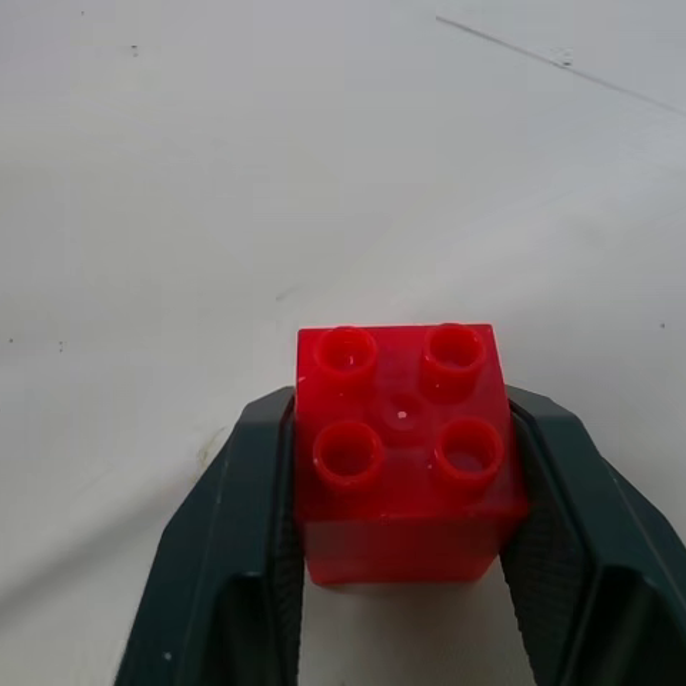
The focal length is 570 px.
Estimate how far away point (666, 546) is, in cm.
6.1
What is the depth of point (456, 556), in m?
0.083
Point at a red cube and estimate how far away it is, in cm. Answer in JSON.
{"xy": [409, 493], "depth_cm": 7.2}
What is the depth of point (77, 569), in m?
0.104
